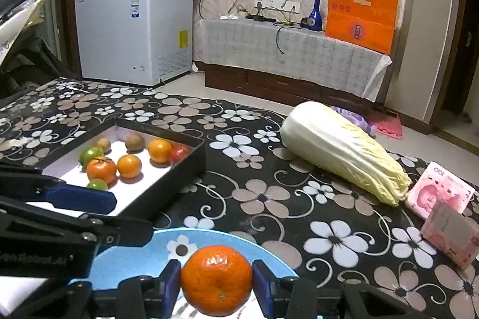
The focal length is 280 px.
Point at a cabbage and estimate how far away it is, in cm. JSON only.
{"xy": [313, 132], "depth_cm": 36.2}
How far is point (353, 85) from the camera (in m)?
1.450
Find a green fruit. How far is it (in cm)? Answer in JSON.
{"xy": [90, 152], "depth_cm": 36.8}
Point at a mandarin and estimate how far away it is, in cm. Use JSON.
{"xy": [215, 276], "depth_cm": 13.2}
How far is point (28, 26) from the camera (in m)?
0.938
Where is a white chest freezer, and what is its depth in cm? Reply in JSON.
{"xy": [133, 20], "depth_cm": 160.5}
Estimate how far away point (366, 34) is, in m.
1.242
